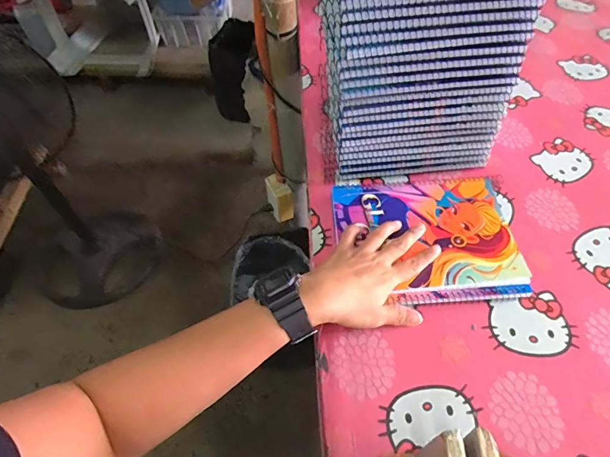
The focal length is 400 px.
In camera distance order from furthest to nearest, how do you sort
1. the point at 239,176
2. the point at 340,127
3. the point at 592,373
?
1. the point at 239,176
2. the point at 340,127
3. the point at 592,373

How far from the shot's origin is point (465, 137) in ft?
1.572

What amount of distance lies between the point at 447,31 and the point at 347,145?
163 mm

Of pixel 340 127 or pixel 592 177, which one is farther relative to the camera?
pixel 592 177

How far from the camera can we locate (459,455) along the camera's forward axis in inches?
8.98

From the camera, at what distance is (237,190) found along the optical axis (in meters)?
1.857

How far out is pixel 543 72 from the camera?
2.145 feet

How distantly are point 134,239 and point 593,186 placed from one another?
1421 millimetres

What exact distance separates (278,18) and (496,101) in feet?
1.459

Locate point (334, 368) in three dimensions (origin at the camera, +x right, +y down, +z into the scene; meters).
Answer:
(0.029, 0.134, 0.379)

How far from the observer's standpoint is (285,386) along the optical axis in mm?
1326

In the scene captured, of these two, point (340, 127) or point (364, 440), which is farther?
point (340, 127)

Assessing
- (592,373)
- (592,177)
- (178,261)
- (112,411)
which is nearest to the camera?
(112,411)

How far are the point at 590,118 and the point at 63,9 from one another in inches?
90.32

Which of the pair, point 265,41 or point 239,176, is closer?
point 265,41

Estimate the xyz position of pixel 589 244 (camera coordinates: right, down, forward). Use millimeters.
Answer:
(335, 19, 438)

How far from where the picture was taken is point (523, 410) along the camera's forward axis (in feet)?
1.124

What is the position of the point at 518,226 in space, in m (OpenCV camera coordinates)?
(0.260, -0.003, 0.461)

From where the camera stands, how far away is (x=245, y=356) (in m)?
0.346

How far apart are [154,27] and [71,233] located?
1.055m

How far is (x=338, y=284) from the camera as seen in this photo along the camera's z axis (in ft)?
1.176

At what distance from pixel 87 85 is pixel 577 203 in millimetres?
2216

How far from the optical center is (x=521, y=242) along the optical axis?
0.445 meters
